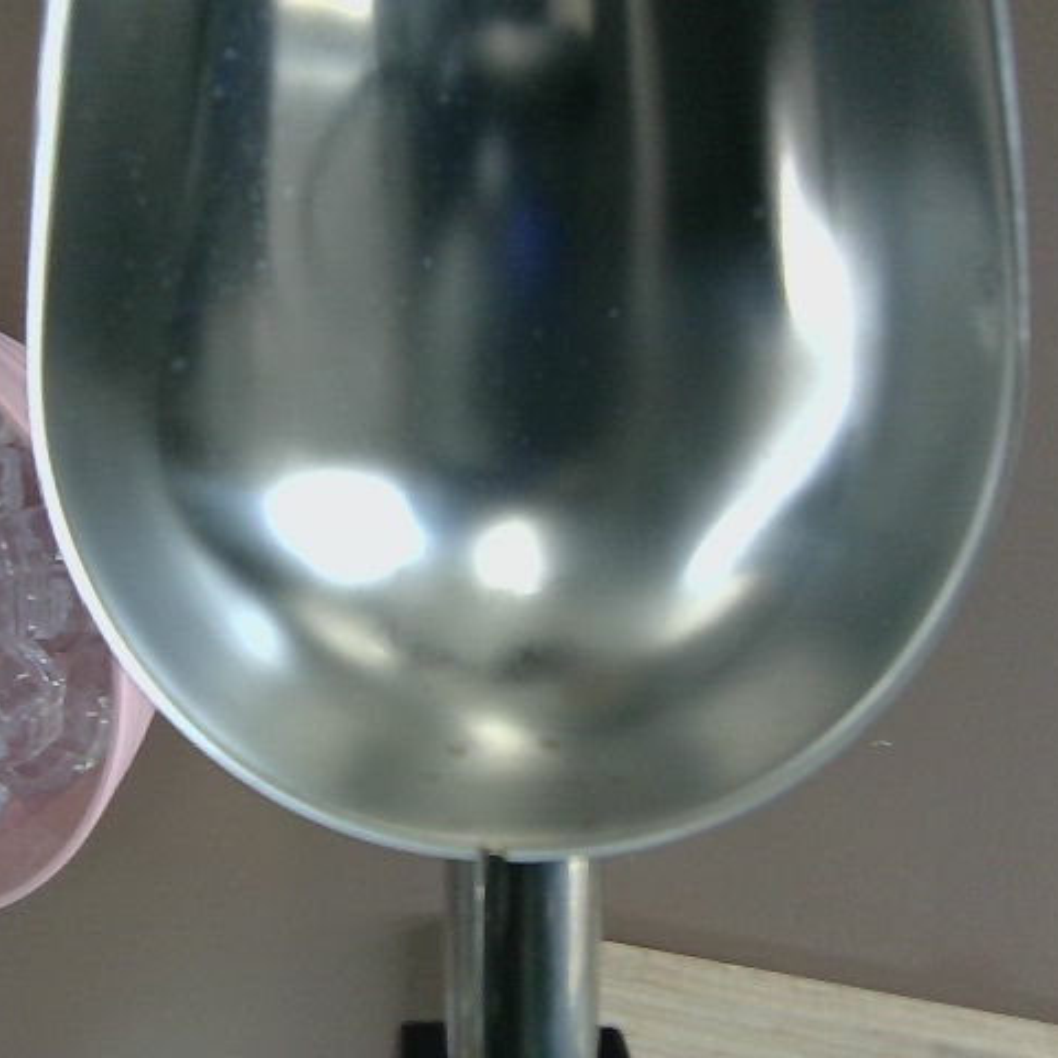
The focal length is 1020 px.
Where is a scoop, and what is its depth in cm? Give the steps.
Position in the image: (530, 373)
Opposite edges: (60, 529), (986, 529)
Size in pixels = 986 - 60 = 926 px
Real size: about 10.0 cm
Distance = focal length * real size / size in pixels = 1020 * 10.0 / 926 = 11.0 cm
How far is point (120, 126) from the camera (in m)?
0.116
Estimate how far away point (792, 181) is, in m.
0.122
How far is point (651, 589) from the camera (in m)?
0.117
